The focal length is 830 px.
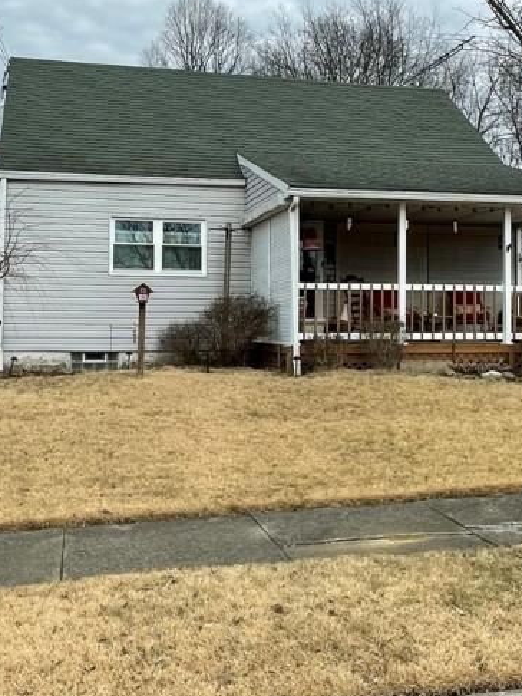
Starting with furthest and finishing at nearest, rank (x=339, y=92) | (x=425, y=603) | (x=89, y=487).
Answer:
(x=339, y=92)
(x=89, y=487)
(x=425, y=603)

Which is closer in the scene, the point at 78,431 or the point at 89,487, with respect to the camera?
the point at 89,487

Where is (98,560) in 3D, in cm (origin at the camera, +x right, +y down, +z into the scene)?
(-114, 149, 590)

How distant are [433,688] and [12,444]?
6347mm

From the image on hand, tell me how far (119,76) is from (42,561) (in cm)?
1516

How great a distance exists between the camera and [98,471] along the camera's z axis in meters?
8.32

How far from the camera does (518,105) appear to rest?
93.2 feet

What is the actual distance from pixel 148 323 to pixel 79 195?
270cm

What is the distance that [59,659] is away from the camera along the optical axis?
4.07m

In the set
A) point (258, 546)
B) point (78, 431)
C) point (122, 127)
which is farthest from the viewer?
point (122, 127)

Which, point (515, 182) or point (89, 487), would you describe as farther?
point (515, 182)

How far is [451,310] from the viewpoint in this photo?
15.9 m

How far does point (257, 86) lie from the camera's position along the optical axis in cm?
1949

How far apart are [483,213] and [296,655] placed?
42.7 feet

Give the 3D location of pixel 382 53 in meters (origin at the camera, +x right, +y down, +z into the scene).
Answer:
(5.53, -13.42, 37.30)

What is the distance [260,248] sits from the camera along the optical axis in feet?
51.7

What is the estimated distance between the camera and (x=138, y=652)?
4169 mm

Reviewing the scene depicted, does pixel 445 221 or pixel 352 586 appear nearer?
pixel 352 586

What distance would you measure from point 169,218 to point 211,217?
82 centimetres

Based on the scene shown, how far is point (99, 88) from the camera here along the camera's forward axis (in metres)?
18.2

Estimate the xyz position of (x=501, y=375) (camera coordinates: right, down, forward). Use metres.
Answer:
(3.84, 0.43, 13.24)

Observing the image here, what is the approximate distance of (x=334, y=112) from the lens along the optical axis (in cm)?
1914

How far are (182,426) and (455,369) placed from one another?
5.52 metres
